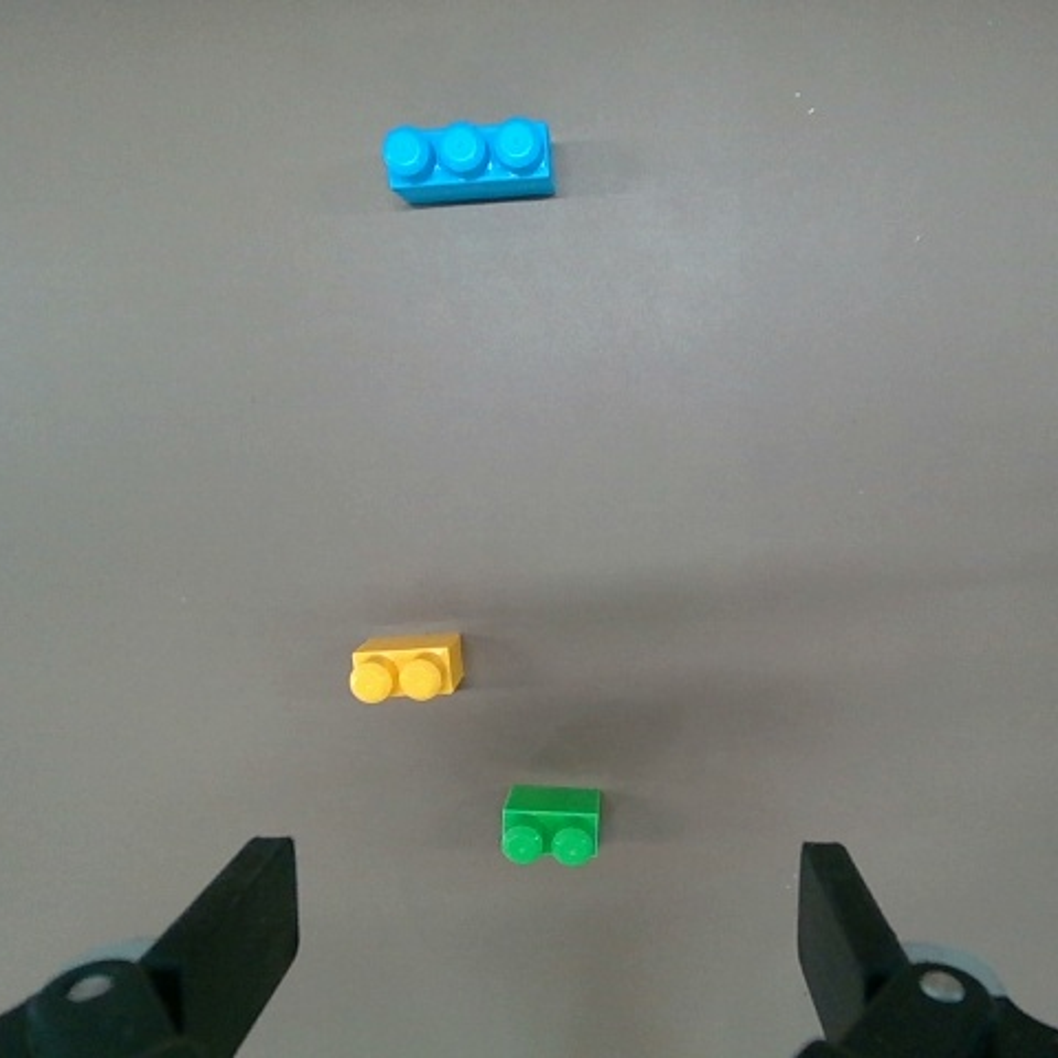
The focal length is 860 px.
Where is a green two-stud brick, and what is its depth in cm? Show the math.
Position in the image: (552, 825)
Edges: (500, 824), (600, 828)
Size in pixels = √((600 - 500)² + (828 - 824)²) = 100 px
Actual size ≈ 6.4 cm
Distance from the camera = focal length · actual size / size in pixels = 860 · 6.4 / 100 = 55.0 cm
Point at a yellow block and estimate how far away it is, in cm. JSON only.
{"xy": [406, 666], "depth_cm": 52.7}
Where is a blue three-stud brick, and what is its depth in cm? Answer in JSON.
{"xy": [466, 159], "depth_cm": 48.3}
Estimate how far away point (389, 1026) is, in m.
0.628
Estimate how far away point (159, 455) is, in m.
0.563
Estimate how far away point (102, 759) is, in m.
0.599
